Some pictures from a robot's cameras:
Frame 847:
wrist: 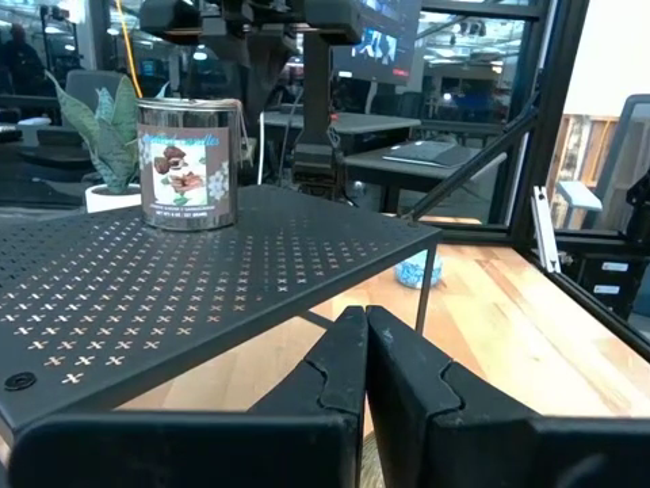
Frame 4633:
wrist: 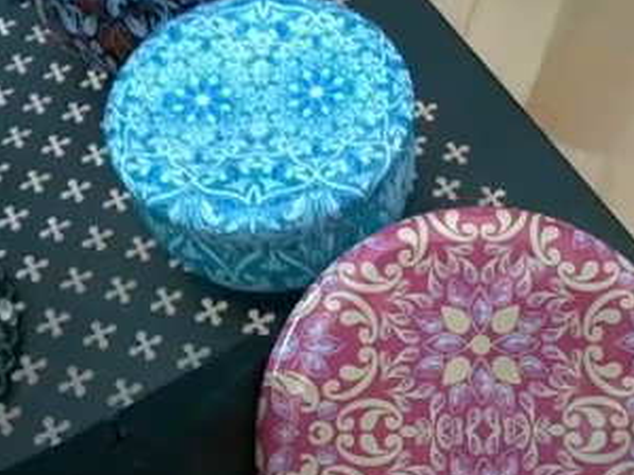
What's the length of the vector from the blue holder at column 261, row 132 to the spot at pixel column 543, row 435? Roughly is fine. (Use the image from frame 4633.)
Estimated: 80 mm.
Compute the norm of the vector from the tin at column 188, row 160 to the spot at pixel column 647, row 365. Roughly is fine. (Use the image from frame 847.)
489 mm
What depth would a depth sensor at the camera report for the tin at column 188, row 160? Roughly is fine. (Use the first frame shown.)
I'd estimate 323 mm.
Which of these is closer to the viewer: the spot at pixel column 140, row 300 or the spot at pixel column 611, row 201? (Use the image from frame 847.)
That's the spot at pixel column 140, row 300.
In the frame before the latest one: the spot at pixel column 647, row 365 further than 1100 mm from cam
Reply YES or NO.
NO
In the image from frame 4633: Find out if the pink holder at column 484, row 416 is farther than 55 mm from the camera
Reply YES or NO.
YES
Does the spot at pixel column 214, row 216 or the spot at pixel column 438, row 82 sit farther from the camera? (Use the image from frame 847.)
The more distant is the spot at pixel column 438, row 82.
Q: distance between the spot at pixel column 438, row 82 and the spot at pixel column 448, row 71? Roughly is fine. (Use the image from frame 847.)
They're about 106 mm apart.
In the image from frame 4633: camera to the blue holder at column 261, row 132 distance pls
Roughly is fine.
138 mm or so.
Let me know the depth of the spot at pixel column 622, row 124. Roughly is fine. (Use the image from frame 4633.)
The camera is 339 mm from the spot at pixel column 622, row 124.
